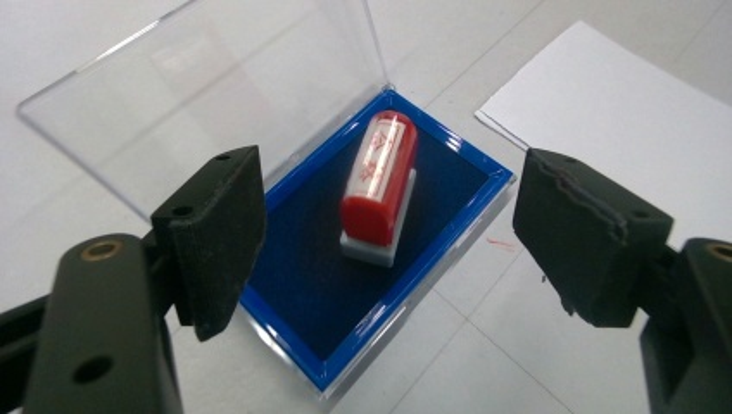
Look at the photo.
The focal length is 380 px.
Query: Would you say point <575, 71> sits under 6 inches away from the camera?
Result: no
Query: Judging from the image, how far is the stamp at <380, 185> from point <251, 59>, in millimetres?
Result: approx. 111 millimetres
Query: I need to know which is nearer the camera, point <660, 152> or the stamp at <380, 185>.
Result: the stamp at <380, 185>
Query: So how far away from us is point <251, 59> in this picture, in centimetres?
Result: approx. 19.1 centimetres
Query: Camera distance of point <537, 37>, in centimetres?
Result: approx. 24.4 centimetres
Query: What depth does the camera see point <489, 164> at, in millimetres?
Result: approx. 186 millimetres
